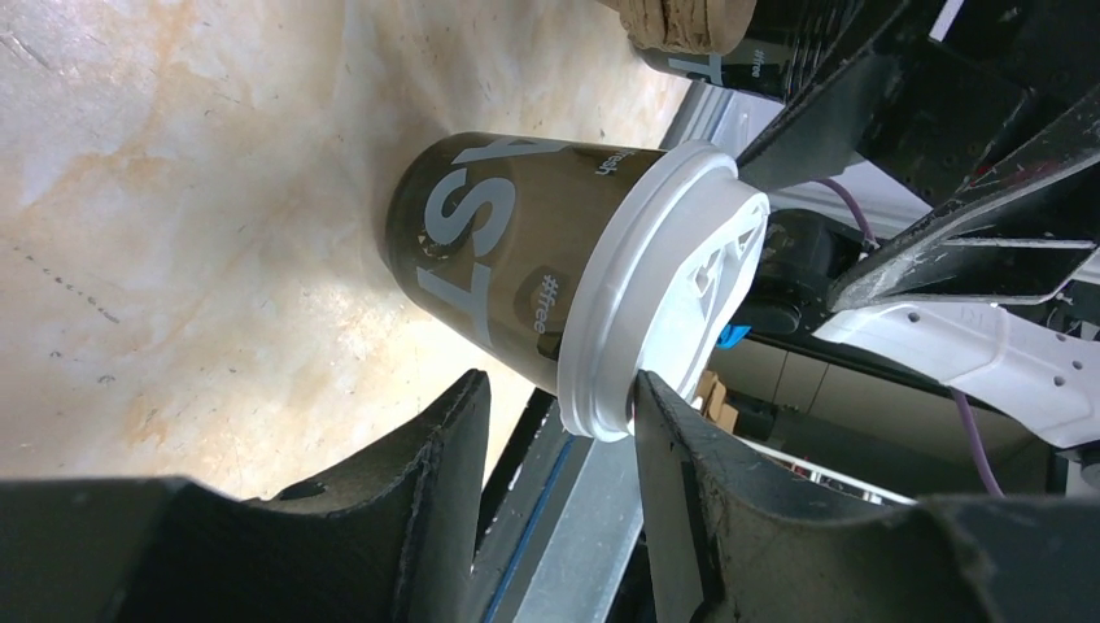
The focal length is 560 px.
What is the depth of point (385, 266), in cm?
19.5
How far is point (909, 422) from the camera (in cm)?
407.1
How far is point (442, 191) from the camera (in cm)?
16.7
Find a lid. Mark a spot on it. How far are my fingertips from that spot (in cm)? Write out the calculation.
Where the fingertips would meet: at (559, 384), depth: about 14.9 cm
Lid: at (666, 279), depth: about 13.0 cm
Forward = object depth - fingertip depth = 13.0 - 14.9 = -1.9 cm
Right of the fingertips: about 2.5 cm
Down from the fingertips: about -2.7 cm
Distance = sqrt(forward^2 + right^2 + down^2) = sqrt((-1.9)^2 + 2.5^2 + (-2.7)^2) = 4.1 cm
